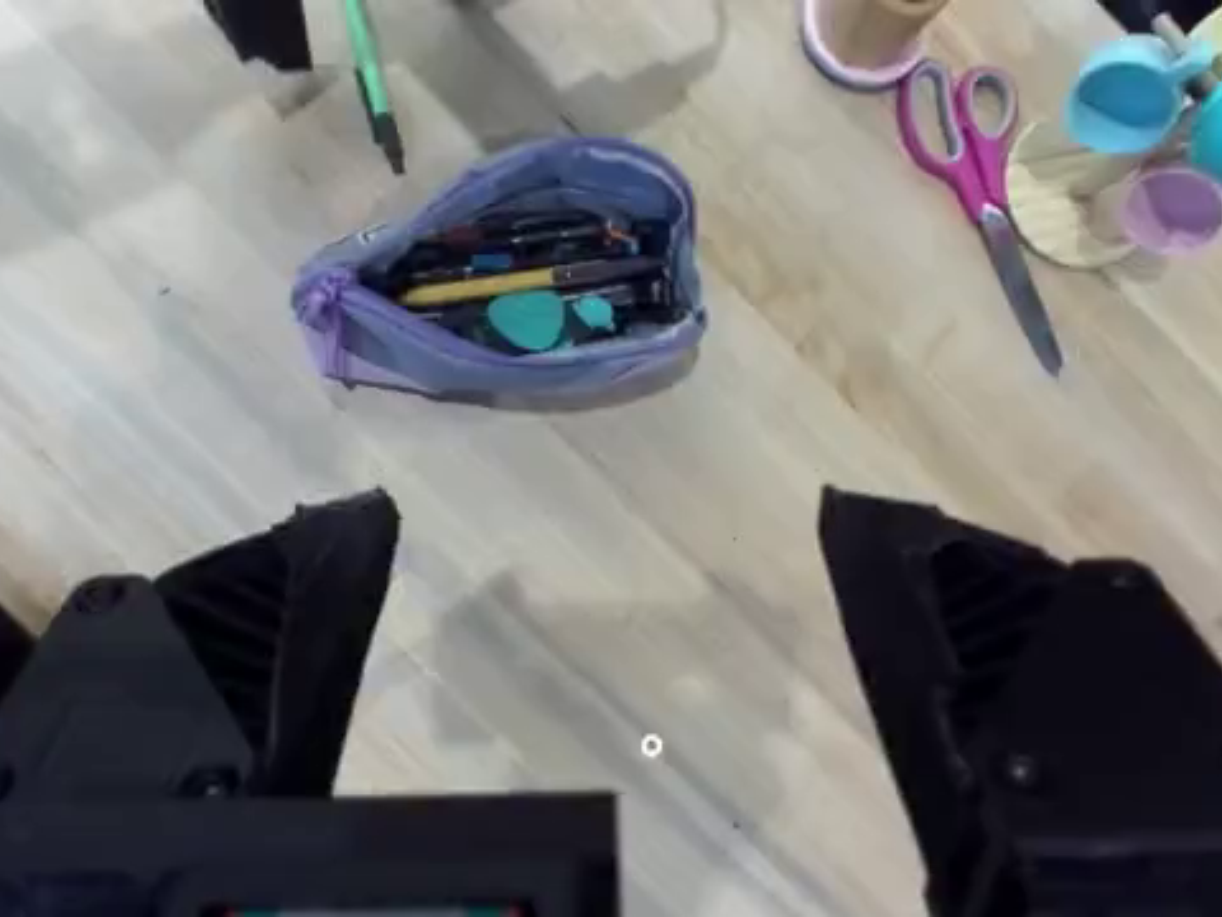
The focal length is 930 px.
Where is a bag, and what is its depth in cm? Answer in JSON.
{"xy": [378, 345], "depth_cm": 47.3}
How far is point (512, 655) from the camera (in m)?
0.521
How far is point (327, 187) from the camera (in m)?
0.531
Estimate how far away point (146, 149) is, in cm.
52.0
